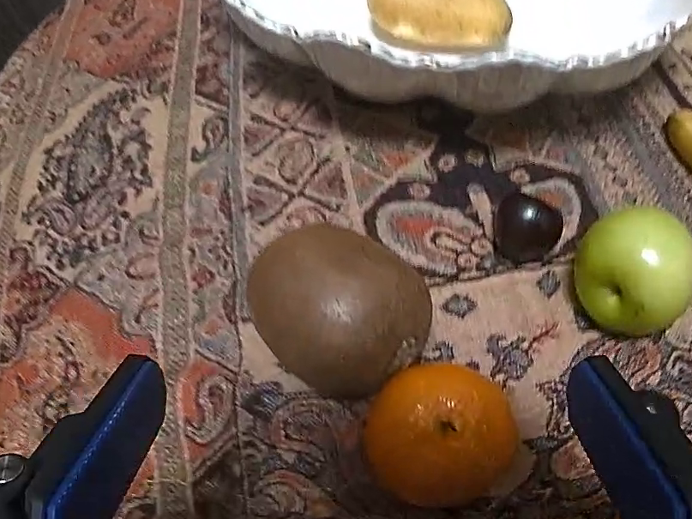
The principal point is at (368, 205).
(1) Using a camera-centered coordinate system with x right, y down, z forward, where is the green apple, in centimeters?
Solution: (9.2, 1.9, 16.1)
(2) Estimate where the dark plum is relative to the camera in 3D, returning x, y, z in centimeters with axes x right, y down, z forward.
Solution: (6.3, 0.4, 19.6)
(3) Give three numbers, x, y, z, in centimeters: the position of the brown kiwi relative to the camera, with axes x right, y down, z forward.
Solution: (-0.8, 2.9, 15.6)
